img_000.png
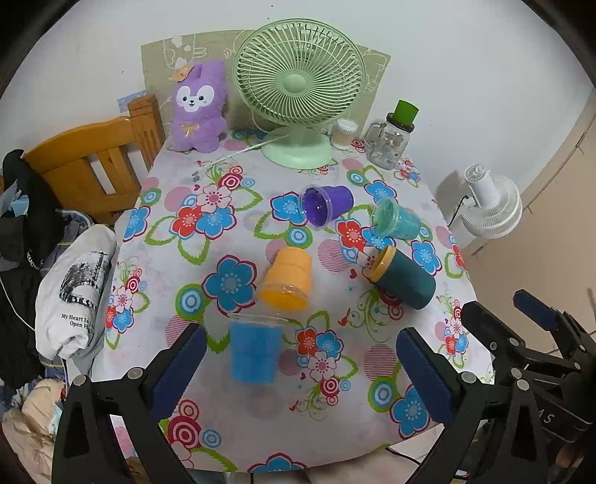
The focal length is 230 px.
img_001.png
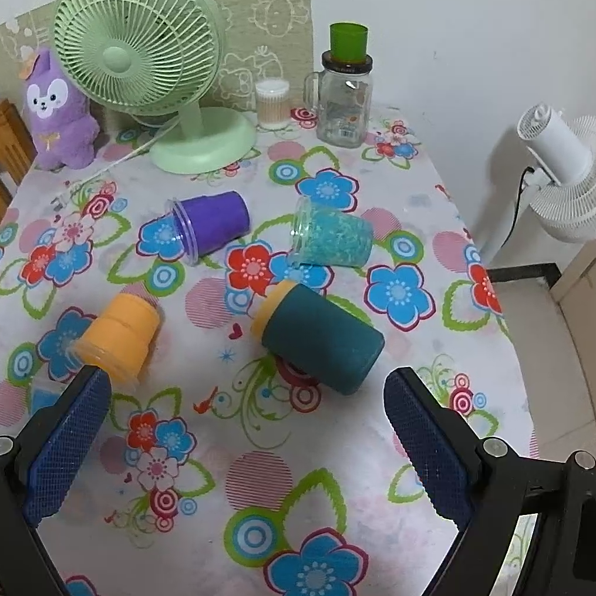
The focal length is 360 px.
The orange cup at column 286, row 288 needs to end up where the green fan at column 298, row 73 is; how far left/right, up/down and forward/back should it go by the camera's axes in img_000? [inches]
right: 0.5 inches, then up: 12.2 inches, then back: 0.4 inches
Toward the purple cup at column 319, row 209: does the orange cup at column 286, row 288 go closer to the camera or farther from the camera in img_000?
farther
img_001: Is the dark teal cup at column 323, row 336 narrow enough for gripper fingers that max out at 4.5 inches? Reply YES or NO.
YES
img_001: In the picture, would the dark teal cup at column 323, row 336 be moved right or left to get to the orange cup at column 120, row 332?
left
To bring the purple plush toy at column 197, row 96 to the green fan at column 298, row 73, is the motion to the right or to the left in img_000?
right
